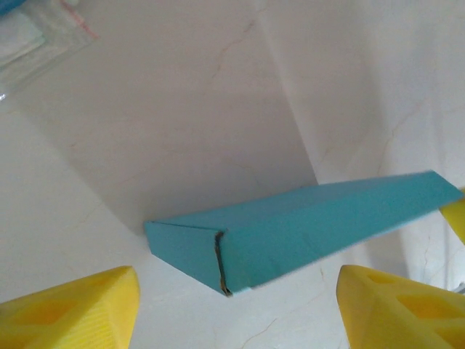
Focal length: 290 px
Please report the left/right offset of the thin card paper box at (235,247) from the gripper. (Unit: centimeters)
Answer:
About 0.1 cm to the left, I think.
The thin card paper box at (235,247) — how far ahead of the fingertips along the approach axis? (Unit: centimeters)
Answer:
It's 2.6 cm.
